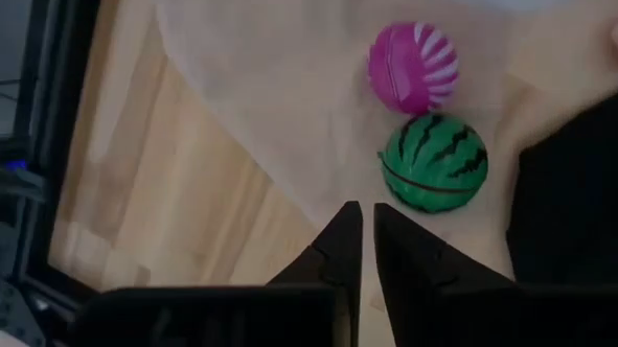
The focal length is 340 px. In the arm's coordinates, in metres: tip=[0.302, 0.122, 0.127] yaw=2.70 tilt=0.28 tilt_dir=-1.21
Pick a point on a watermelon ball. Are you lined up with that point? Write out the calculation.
Watermelon ball: at (433, 158)
Spot straight below the gripper: (387, 168)
Error right in the picture ~ 0.026 m
Error up in the picture ~ 0.009 m
Picture right, in the arm's axes = (cos(yaw), sin(yaw)) = (cos(2.70), sin(2.70)) = (-0.904, 0.427)
Picture up, in the arm's axes = (-sin(yaw), cos(yaw)) = (-0.427, -0.904)
Move = error right * picture right + error up * picture up = 0.026 * (-0.904, 0.427) + 0.009 * (-0.427, -0.904) = (-0.027, 0.003) m
New position = tip + move = (0.302, 0.122) + (-0.027, 0.003) = (0.275, 0.125) m
Length of the move = sqrt((-0.027)**2 + 0.003**2) = 0.027 m
Lined up (within 0.02 m)? 0.027 >= 0.02, so no
